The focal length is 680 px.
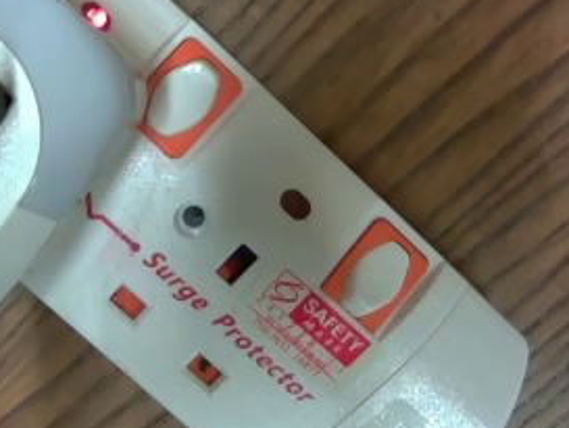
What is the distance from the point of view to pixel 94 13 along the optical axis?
0.425ft

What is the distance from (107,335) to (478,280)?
88mm

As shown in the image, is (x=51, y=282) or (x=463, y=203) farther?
(x=463, y=203)

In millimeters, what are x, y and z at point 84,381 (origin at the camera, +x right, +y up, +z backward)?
(-52, -43, -169)

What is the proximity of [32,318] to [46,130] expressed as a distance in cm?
8.1

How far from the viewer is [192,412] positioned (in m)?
0.144

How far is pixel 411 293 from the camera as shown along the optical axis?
0.144 m

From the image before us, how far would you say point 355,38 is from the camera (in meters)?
0.157

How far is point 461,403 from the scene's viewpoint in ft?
0.483

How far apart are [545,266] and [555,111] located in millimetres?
36

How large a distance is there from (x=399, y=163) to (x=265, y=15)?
0.148ft

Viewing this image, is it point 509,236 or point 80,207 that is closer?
point 80,207

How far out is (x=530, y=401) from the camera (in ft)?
0.576

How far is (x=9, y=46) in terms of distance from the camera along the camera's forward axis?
97 millimetres

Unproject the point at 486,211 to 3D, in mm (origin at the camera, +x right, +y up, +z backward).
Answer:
(46, 0, -166)

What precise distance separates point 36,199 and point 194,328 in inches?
1.97

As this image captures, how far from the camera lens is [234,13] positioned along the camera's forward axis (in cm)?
15.4

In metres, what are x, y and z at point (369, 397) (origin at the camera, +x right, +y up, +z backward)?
(0.018, -0.039, -0.145)

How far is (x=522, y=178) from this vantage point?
0.165 meters
